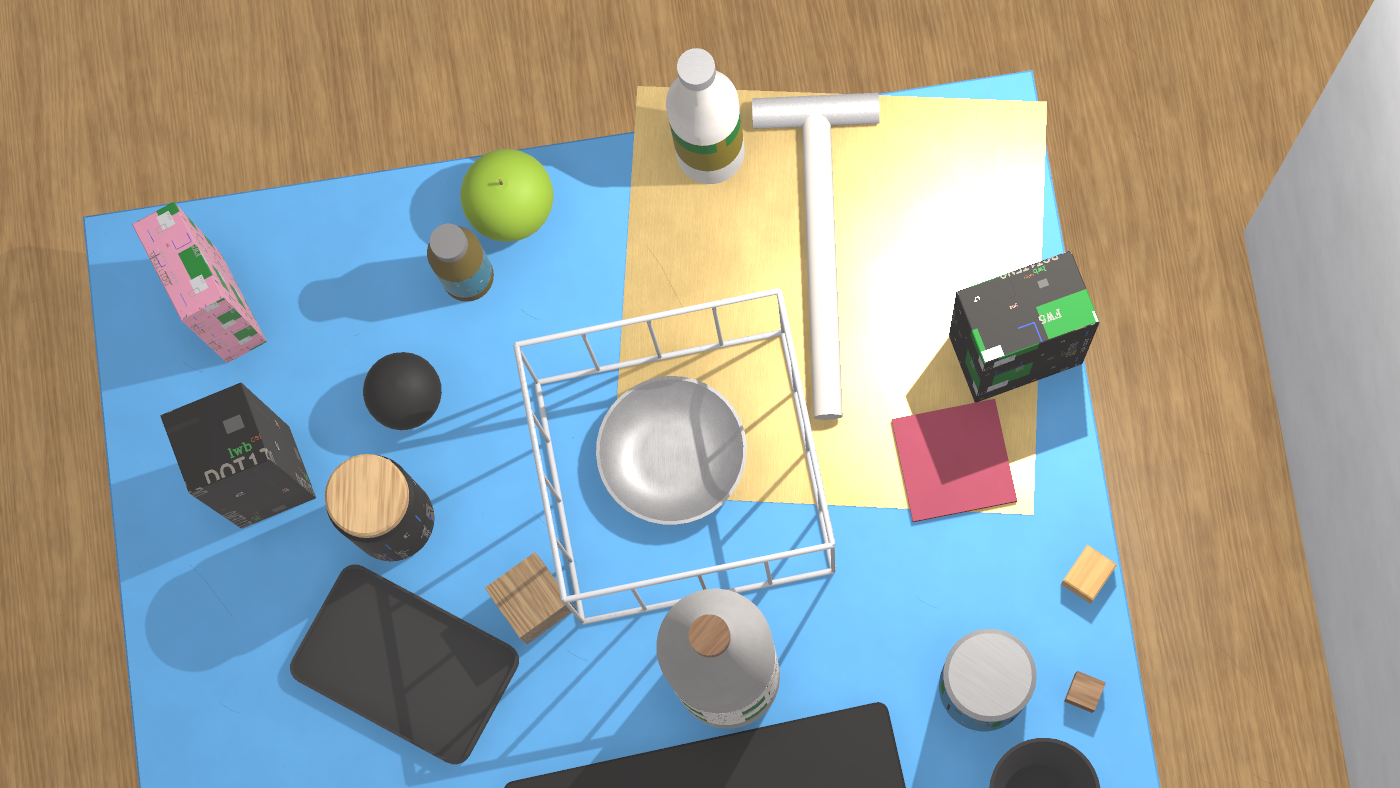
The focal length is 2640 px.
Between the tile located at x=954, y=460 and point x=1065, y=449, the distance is ten centimetres.
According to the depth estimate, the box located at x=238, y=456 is two hundred nine centimetres from the camera.
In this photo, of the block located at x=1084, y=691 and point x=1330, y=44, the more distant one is point x=1330, y=44.
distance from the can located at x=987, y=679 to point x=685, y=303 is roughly forty-three centimetres
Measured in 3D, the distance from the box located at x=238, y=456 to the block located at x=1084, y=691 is seventy-one centimetres.
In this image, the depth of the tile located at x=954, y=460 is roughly two hundred twenty-four centimetres.
